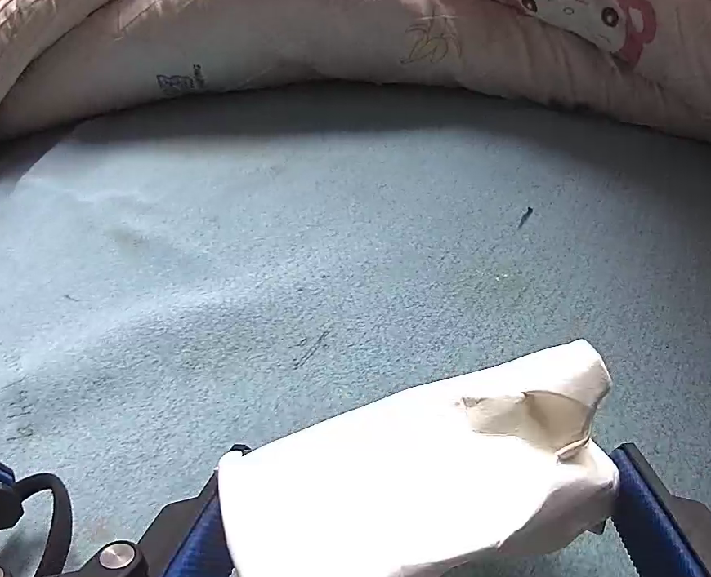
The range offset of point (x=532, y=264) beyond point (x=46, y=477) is 69 millimetres.
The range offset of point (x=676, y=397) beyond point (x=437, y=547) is 72 millimetres.
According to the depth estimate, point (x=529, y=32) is 272 millimetres from the camera.
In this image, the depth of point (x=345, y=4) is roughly 287 millimetres.
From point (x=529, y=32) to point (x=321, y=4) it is 132 millimetres.
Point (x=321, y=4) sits 291 millimetres from the camera.
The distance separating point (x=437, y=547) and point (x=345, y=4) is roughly 310 millimetres.
